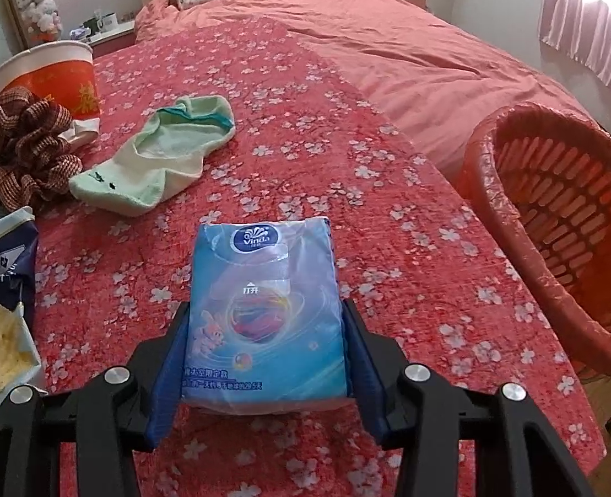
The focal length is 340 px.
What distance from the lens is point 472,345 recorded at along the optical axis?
127 mm

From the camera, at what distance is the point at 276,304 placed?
0.100m

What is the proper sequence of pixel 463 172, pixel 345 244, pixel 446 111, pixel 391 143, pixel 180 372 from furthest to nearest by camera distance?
pixel 446 111 > pixel 463 172 > pixel 391 143 > pixel 345 244 > pixel 180 372

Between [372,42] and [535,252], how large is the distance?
3.624 ft

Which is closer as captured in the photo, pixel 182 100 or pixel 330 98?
pixel 182 100

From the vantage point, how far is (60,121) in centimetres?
15.8

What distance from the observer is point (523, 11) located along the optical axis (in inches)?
66.35

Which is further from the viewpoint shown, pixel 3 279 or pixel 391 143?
pixel 391 143

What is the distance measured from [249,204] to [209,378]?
0.103 metres

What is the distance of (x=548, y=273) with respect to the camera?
15.6cm

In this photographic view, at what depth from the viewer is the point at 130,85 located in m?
0.279

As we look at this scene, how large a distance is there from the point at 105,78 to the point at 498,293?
0.411 m

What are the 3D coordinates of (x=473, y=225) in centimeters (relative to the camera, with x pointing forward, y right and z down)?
(16.6, 9.0, -1.1)

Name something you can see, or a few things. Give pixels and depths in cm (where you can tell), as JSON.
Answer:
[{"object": "blue tissue pack", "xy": [264, 307], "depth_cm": 10.0}, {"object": "bed", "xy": [416, 68], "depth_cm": 86.5}, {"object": "paper cup", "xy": [49, 78], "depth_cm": 16.9}, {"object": "orange basket", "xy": [600, 335]}]

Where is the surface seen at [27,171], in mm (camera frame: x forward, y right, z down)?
(154, -171, -45)

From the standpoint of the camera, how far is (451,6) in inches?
89.73

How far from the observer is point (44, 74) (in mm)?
165

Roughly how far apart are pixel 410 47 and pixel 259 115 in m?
1.026
